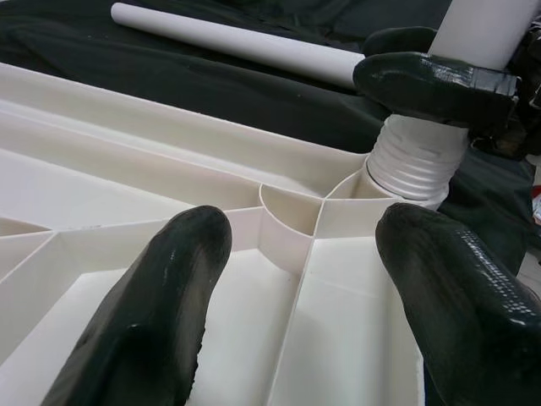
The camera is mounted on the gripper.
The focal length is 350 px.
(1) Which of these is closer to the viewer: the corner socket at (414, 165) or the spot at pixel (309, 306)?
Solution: spot at pixel (309, 306)
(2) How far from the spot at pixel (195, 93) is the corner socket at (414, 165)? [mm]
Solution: 198
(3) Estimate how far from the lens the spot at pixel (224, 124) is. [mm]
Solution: 227
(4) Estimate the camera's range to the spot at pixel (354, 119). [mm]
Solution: 298
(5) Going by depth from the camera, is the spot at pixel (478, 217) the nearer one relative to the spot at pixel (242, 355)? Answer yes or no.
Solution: no
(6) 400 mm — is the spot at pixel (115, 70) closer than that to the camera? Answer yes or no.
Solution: yes
